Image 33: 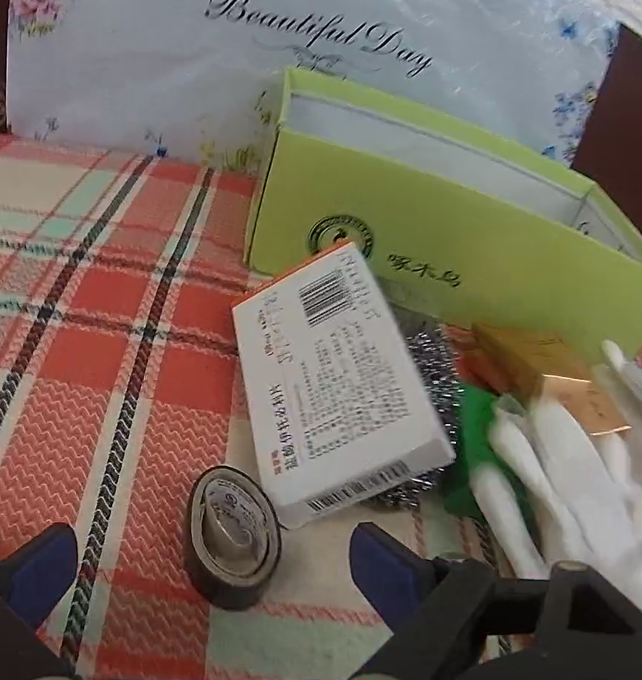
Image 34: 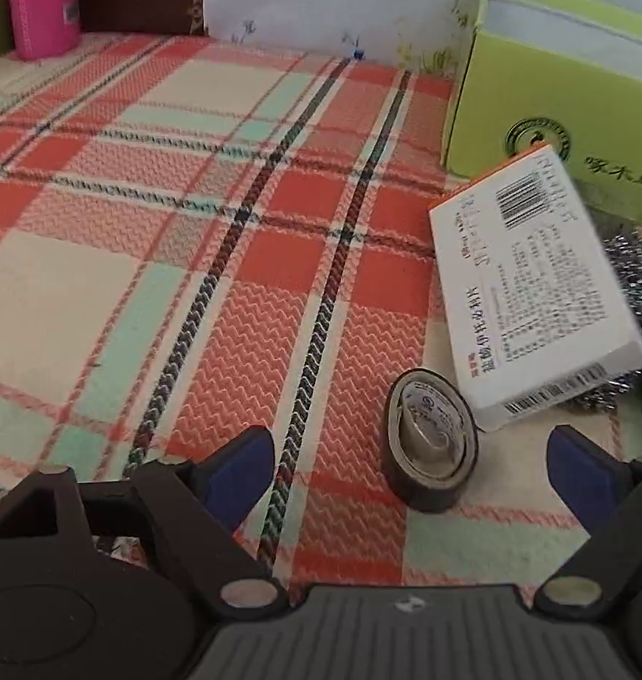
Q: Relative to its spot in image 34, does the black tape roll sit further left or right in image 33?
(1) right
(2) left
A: (2) left
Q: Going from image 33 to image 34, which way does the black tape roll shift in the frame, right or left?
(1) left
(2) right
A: (2) right
